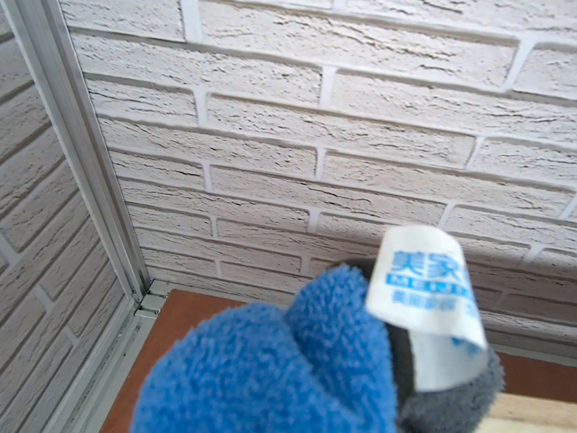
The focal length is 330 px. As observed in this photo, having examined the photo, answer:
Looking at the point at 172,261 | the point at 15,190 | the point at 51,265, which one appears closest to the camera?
the point at 15,190

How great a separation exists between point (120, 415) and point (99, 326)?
154 millimetres

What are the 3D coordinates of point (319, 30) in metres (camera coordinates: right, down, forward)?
(0.030, -0.168, 0.305)

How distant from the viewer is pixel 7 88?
34.1 cm

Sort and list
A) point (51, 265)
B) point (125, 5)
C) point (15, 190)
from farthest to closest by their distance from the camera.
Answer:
point (51, 265), point (15, 190), point (125, 5)

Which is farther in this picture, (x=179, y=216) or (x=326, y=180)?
(x=179, y=216)

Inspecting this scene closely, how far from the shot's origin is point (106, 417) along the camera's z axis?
47.0 cm

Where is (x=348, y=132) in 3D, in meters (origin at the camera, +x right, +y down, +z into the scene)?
(0.070, -0.091, 0.368)

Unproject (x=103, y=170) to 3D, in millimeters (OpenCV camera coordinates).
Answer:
(-253, -61, 469)

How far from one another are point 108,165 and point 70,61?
14.1 cm

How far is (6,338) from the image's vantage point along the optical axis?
404mm

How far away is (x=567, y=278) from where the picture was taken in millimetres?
447

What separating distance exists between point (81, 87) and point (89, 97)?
0.02 m

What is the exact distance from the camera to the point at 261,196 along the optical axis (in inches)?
18.03

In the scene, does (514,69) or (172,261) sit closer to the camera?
(514,69)

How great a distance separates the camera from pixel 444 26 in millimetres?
281

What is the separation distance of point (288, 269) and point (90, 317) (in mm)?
315

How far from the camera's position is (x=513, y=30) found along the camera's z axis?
0.893 ft

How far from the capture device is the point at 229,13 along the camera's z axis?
31.2 cm

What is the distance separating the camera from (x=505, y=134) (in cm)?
33.3

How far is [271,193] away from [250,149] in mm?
67

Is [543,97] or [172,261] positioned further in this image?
[172,261]

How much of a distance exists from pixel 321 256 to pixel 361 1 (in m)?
0.33
